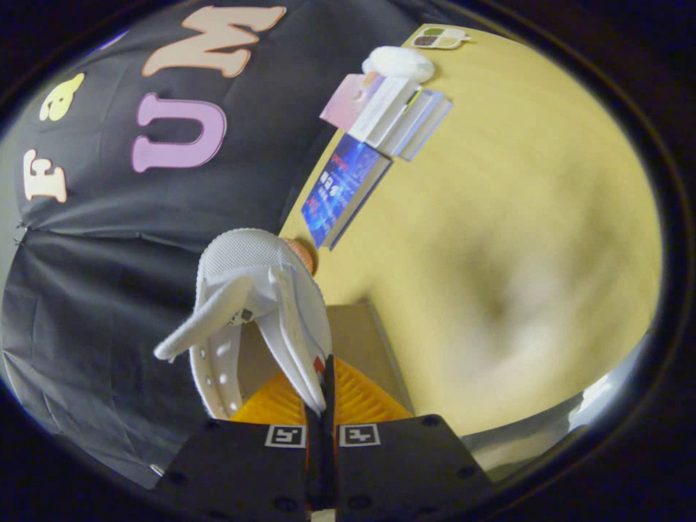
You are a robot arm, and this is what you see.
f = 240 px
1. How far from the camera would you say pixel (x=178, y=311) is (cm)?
73.2cm or so.
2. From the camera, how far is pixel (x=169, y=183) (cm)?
I'd estimate 60.2cm.
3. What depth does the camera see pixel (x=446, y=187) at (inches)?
Close to 9.3in.
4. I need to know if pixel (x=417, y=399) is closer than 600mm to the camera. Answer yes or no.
Yes.
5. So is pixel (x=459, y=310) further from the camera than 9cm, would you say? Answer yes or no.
Yes.
